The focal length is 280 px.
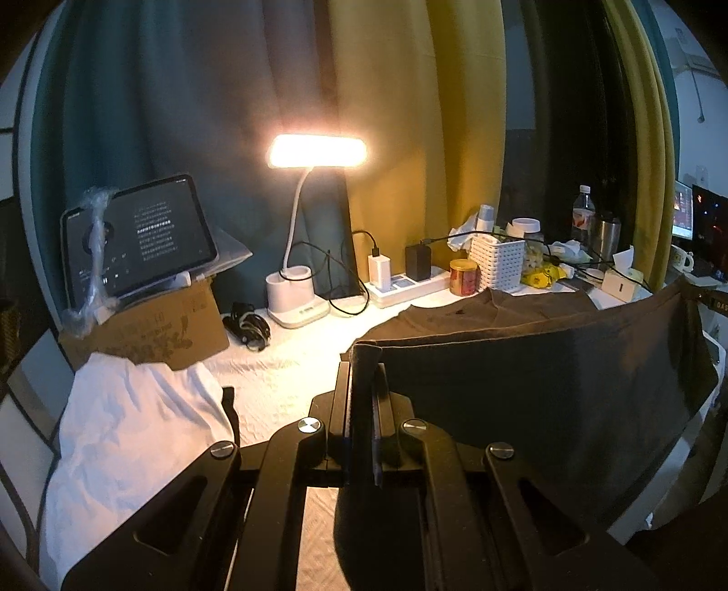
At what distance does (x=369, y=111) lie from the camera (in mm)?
395

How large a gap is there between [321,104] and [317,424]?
0.473 m

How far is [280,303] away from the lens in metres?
0.494

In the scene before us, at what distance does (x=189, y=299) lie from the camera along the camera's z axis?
13.42 inches

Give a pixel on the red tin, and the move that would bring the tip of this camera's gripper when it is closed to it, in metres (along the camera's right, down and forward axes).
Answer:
(464,277), offset (0.204, -0.077, 0.397)

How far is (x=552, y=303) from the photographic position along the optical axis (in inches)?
17.80

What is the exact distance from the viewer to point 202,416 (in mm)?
265

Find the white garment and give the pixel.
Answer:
(131, 436)

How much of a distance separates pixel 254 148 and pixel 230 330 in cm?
30.9

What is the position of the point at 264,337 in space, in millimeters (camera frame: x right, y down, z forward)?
(-154, 60, 423)

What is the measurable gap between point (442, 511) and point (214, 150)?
1.604 ft

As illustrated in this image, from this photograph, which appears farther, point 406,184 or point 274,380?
point 406,184

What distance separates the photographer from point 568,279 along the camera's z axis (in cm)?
53.7

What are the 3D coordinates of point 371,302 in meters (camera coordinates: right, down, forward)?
(0.020, 0.006, 0.544)

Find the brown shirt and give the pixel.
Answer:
[523, 392]

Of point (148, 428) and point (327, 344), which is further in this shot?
point (327, 344)

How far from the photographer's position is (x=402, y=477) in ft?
0.208

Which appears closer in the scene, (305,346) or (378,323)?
(305,346)

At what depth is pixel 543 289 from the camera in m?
0.525

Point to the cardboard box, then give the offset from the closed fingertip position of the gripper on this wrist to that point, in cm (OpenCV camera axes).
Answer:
[150,327], offset (-29.2, 0.4, 17.5)

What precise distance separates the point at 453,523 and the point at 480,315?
460mm
